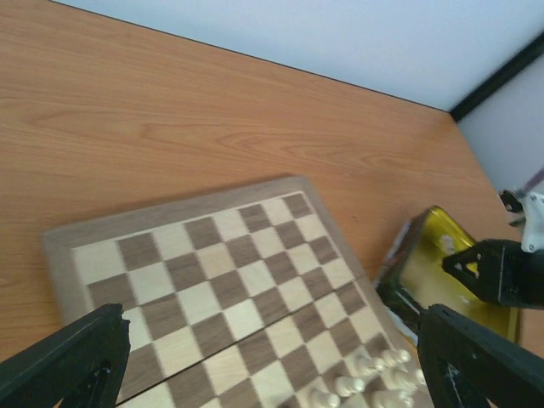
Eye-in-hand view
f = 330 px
What is the distance between the camera and point 443,18? I need it in cm. Number only.
Answer:
58.7
How far from the camera would you say point 28,310 is? I need it in cm. Number only.
Answer:
24.9
From where the camera is, is point 113,105 the more distant one compared to point 405,118? Reply YES or NO.
Answer:
NO
